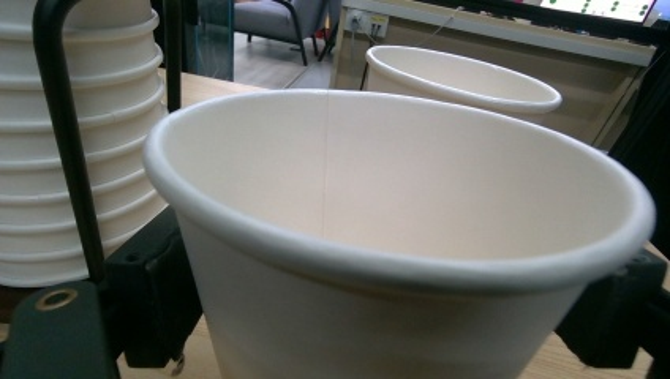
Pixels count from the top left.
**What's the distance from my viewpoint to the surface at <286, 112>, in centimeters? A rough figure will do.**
10

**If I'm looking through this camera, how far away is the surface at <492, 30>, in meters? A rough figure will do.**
1.31

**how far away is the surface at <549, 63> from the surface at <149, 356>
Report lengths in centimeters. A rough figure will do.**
167

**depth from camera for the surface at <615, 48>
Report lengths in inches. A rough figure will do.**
50

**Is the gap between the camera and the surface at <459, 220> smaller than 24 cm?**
Yes

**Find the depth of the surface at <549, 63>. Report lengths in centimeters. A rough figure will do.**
136

